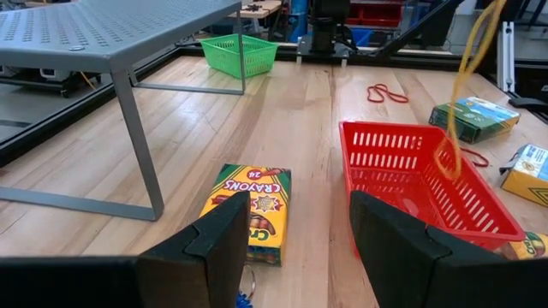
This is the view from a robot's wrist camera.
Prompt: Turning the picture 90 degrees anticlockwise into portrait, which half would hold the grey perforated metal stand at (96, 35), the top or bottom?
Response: Bottom.

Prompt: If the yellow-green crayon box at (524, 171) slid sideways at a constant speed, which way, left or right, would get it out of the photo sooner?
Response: Right.

